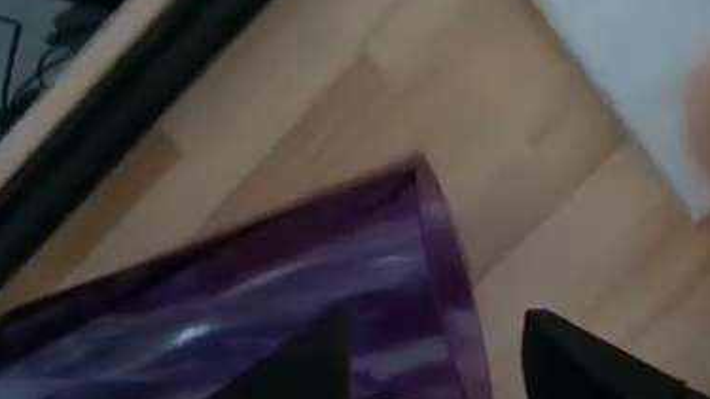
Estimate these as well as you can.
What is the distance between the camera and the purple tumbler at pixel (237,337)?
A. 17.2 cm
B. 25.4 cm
A
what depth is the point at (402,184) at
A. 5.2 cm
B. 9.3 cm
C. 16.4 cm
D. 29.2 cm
C
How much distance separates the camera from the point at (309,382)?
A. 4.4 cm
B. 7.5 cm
B
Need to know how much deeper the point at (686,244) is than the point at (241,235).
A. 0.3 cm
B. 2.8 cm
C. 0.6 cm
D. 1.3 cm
B
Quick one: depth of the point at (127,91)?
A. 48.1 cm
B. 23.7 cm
B
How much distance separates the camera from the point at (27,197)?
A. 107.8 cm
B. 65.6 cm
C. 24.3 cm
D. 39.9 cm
C
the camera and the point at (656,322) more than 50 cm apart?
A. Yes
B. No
B
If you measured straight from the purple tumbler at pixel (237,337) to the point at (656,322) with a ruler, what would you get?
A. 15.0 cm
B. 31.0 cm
A
